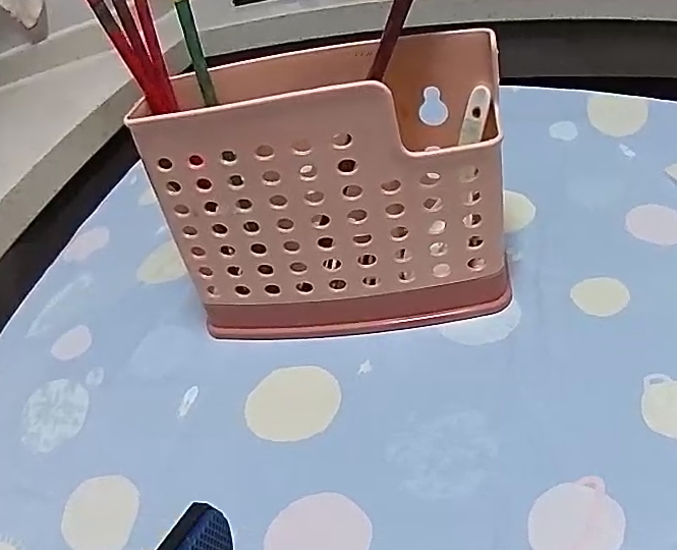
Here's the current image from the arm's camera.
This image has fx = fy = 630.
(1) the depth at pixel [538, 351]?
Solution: 12.3 in.
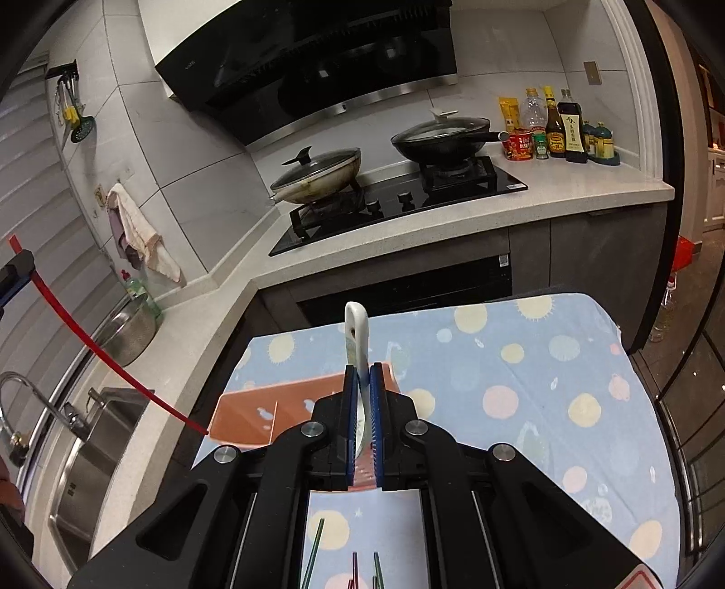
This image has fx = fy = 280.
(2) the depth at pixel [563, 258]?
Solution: 23.8 in.
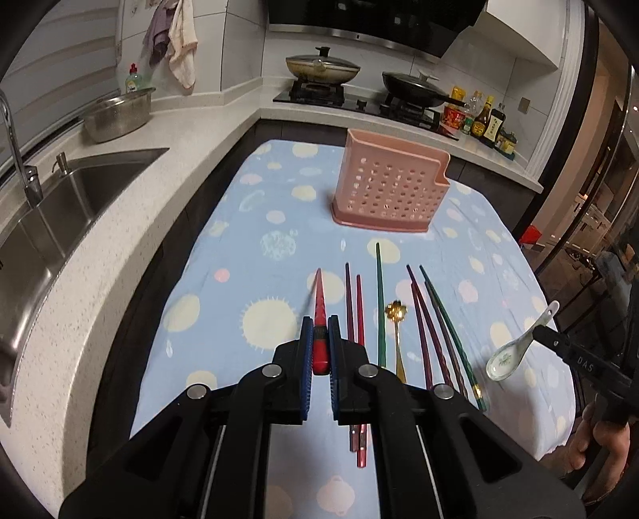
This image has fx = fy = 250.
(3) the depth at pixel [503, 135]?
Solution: 36.3 in.
